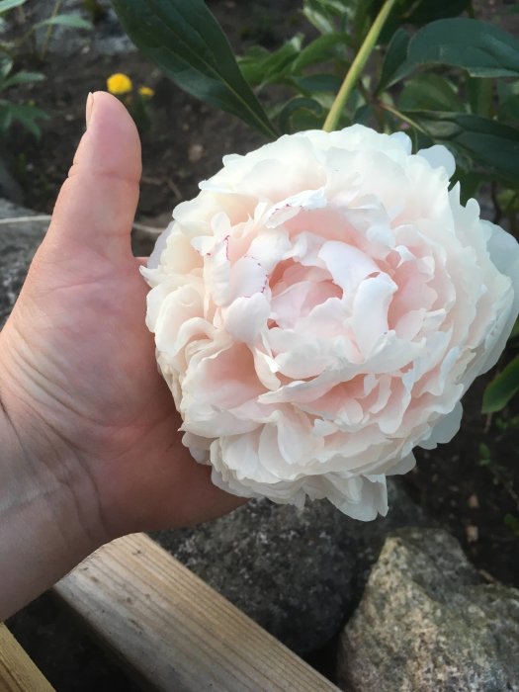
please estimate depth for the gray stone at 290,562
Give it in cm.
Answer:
64.9
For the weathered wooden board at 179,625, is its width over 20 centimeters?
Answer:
no
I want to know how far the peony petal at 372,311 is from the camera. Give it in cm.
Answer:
43.0
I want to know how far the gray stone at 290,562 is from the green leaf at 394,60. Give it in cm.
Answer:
29.1
